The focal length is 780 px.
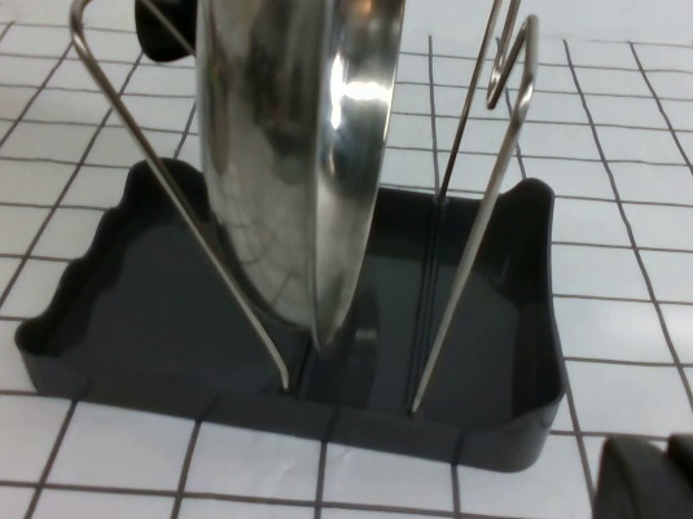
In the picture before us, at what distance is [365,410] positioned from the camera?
28.8 cm

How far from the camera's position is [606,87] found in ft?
1.791

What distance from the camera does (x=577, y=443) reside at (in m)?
0.311

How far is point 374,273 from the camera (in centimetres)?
37.9

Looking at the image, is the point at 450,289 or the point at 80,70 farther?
the point at 80,70

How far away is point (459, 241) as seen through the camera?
40.1cm

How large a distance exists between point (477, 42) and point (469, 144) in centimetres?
13.8

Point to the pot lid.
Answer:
(302, 123)

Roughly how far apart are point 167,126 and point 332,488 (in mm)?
266

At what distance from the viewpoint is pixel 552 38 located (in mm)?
589

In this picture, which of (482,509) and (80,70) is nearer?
(482,509)

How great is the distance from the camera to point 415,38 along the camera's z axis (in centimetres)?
57.8

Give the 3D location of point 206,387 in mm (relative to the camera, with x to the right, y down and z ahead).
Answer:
(-52, 48, 293)

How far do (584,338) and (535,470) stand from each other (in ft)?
0.269

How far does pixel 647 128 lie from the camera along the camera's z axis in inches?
19.98

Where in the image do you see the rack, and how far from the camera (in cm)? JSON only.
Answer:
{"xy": [486, 328], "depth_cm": 35.7}

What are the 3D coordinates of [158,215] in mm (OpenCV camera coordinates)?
(-95, -22, 400)

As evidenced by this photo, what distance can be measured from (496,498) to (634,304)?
0.138 m

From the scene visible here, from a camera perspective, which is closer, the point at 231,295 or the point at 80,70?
the point at 231,295
